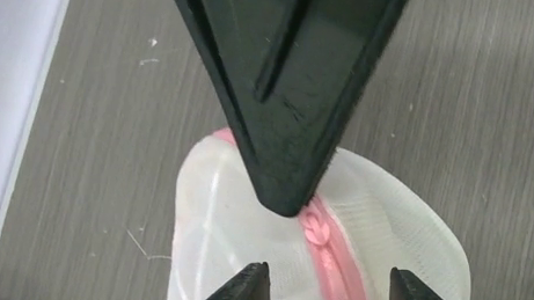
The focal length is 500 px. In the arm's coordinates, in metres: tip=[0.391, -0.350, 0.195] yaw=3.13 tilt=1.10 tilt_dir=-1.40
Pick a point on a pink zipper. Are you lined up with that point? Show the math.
Pink zipper: pixel (337, 271)
Going straight down, the gripper lands at: (335, 277)
Error right in the image ≈ 0.001 m
Error up in the image ≈ 0.002 m
Image right, in the arm's axes = (cos(yaw), sin(yaw)) = (cos(3.13), sin(3.13)) = (-1.000, 0.012)
Image up, in the arm's axes = (-sin(yaw), cos(yaw)) = (-0.012, -1.000)
Move = error right × image right + error up × image up = 0.001 × (-1.000, 0.012) + 0.002 × (-0.012, -1.000) = (-0.001, -0.002) m
Target = tip + move = (0.391, -0.350) + (-0.001, -0.002) = (0.390, -0.352) m
Length of the move = √((-0.001)² + (-0.002)²) = 0.002 m
Lined up (within 0.02 m)? 0.002 < 0.02, so yes
